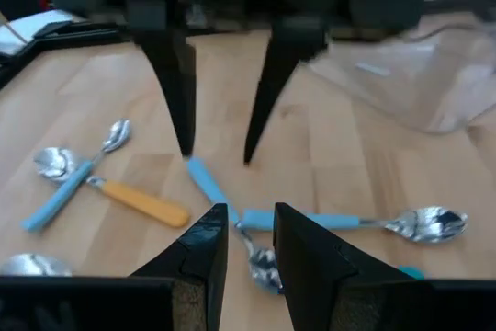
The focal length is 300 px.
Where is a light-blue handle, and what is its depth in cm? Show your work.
Location: (33, 224)
Opposite edges: (27, 230), (92, 167)
Apparent size = √((92 - 27)² + (230 - 167)²) = 91 px
True size ≈ 8.7 cm
Distance = focal length × true size / apparent size = 300 × 8.7 / 91 = 28.7 cm
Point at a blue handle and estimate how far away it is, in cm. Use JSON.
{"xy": [258, 219], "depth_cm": 24.0}
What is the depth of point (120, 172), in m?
0.32
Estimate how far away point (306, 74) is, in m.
0.38
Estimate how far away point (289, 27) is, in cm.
14.6
